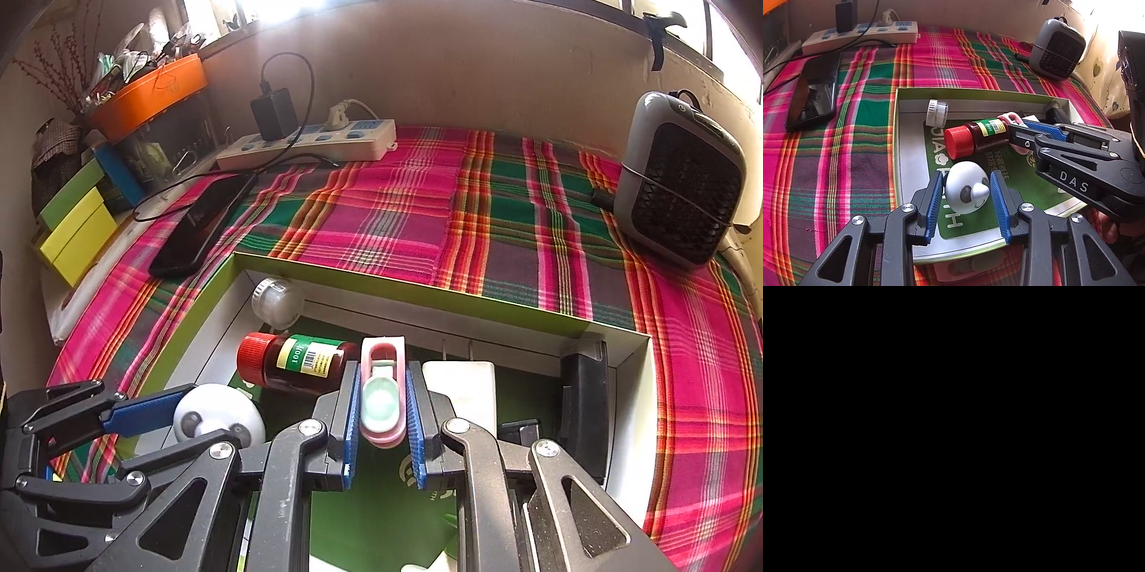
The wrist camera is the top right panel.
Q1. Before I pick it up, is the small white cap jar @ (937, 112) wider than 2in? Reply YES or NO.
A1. NO

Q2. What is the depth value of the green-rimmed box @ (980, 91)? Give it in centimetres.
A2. It's 17.9cm away.

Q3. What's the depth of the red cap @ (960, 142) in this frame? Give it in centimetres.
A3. Somewhere near 13.9cm.

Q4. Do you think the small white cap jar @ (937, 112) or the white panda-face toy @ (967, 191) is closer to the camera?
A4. The white panda-face toy is closest.

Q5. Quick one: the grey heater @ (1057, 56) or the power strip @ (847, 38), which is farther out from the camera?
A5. The grey heater, it's more distant.

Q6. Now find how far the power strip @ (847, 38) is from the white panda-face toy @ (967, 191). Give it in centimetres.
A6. I'd say 32.6cm.

